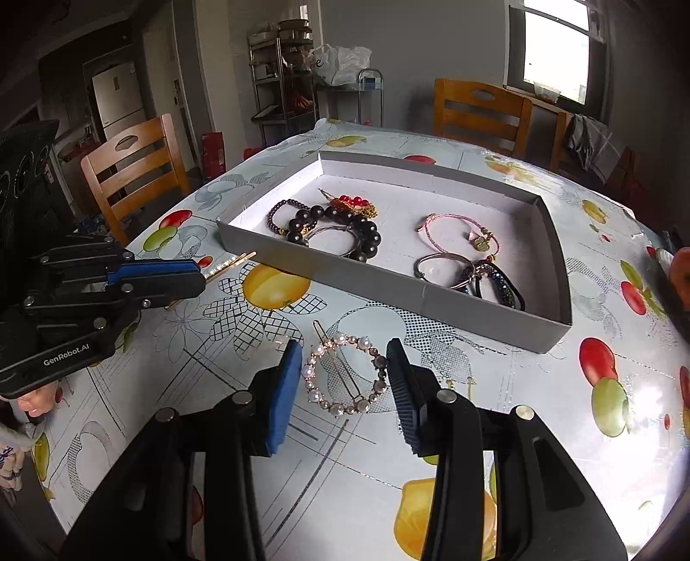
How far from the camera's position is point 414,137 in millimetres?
481

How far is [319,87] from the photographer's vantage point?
996mm

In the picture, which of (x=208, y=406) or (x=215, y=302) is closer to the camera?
(x=208, y=406)

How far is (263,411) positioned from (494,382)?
139 millimetres

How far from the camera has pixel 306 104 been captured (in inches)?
83.24

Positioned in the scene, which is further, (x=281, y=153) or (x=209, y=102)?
(x=209, y=102)

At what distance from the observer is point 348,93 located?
1137 mm

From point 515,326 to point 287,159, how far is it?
0.41 m

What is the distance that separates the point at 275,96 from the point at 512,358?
9.183 feet

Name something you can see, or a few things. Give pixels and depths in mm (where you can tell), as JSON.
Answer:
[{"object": "round pearl hair clip", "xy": [345, 374], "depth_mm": 153}, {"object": "bench", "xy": [608, 464]}]

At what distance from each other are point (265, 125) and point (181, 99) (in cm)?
120.3

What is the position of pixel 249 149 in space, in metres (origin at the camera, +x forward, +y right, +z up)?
(2.166, -0.859, 1.259)

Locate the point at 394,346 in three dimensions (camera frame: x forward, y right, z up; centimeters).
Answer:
(11.3, 2.3, -2.8)

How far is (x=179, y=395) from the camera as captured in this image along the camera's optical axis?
0.465 feet

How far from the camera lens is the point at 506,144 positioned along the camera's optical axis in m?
0.86

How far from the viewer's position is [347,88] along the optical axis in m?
0.91

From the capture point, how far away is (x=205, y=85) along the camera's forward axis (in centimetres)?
148.6

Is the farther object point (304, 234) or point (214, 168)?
point (214, 168)
